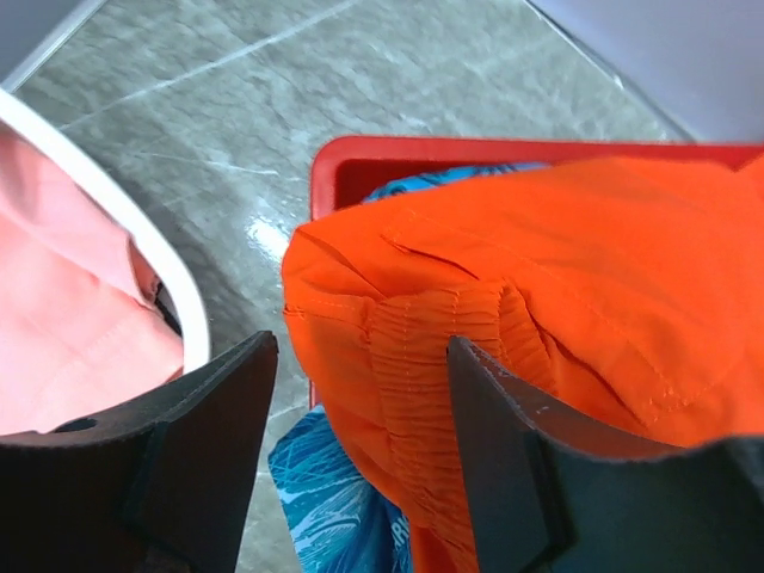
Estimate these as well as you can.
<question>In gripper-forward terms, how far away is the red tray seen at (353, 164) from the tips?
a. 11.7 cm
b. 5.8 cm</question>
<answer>a.</answer>
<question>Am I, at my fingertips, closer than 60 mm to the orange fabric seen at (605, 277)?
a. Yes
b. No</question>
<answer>b.</answer>
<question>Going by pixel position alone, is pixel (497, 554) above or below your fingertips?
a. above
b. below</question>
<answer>b.</answer>
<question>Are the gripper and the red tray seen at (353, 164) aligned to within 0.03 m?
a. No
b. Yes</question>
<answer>b.</answer>
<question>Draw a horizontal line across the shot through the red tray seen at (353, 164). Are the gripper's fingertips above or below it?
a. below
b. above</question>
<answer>a.</answer>
